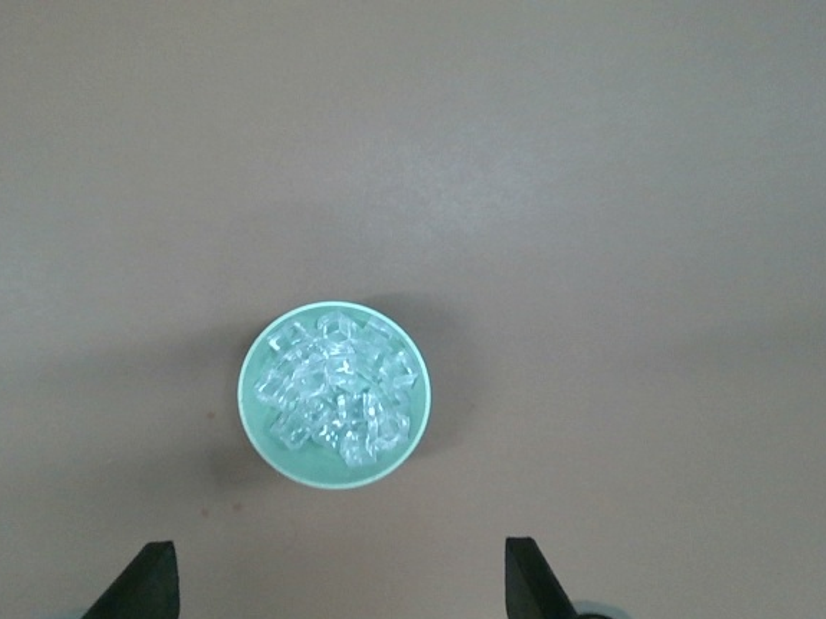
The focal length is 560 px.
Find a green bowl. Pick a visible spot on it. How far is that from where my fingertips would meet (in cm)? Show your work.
Where the fingertips would meet: at (341, 549), depth: about 16.4 cm
Green bowl: at (319, 467), depth: about 41.5 cm
Ahead = object depth - fingertip depth = 41.5 - 16.4 = 25.1 cm
Right of the fingertips: about -3.3 cm
Down from the fingertips: about 3.0 cm
Total distance = sqrt(ahead^2 + right^2 + down^2) = sqrt(25.1^2 + (-3.3)^2 + 3.0^2) = 25.5 cm
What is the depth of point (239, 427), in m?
0.448
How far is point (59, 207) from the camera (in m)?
0.417
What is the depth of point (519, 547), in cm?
13.9
